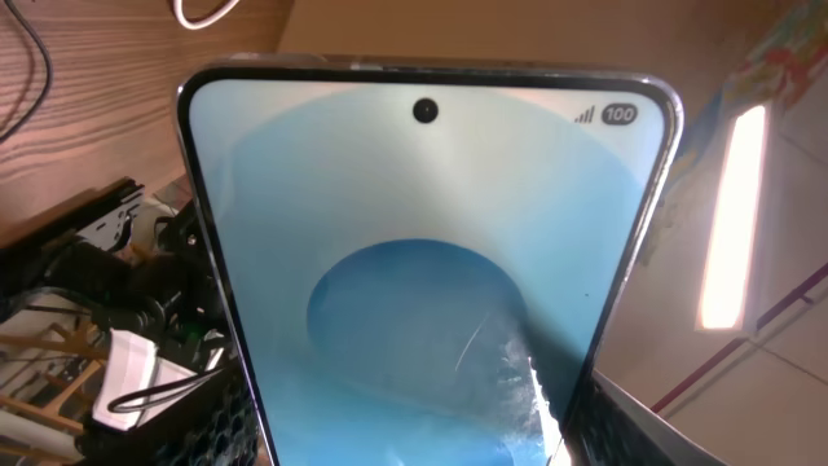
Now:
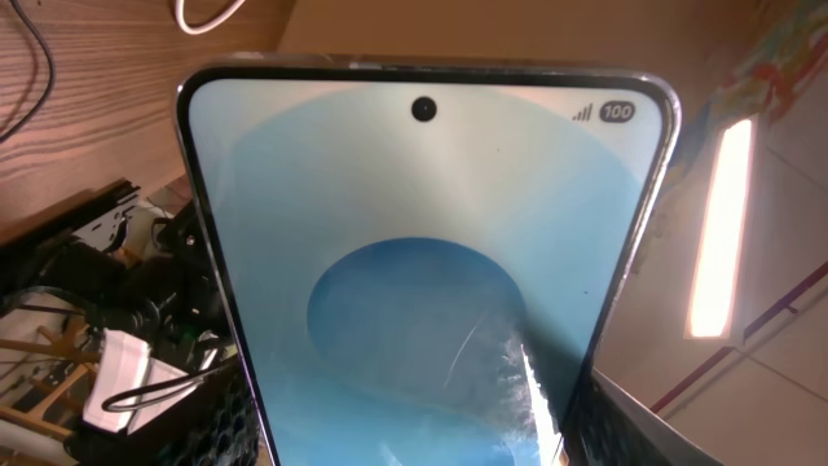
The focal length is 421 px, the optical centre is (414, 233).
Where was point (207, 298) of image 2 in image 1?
[211, 297]
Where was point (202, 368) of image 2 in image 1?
[208, 367]
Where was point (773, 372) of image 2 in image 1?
[786, 362]
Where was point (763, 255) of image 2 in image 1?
[777, 244]
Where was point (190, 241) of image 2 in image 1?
[192, 240]
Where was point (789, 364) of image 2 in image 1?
[804, 354]
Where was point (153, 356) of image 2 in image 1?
[159, 355]
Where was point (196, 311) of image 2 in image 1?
[200, 310]
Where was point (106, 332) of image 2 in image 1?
[112, 332]
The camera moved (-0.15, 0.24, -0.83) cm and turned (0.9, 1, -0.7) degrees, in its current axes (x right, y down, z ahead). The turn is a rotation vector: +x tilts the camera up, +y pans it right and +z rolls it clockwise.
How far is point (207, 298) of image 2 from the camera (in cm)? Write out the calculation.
Match in image 1: (211, 297)
Lens distortion: small
Corrected for the turn = (211, 297) rotated by (-0.9, -1, 0.7) degrees = (201, 302)
Disparity in x = 201 - 207 = -6 px, too small to triangulate
Estimated depth ≈ 42.7 cm
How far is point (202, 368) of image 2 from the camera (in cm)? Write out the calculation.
Match in image 1: (208, 367)
Lens distortion: small
Corrected for the turn = (208, 367) rotated by (-0.9, -1, 0.7) degrees = (196, 373)
Disparity in x = 196 - 202 = -6 px, too small to triangulate
Estimated depth ≈ 46.6 cm
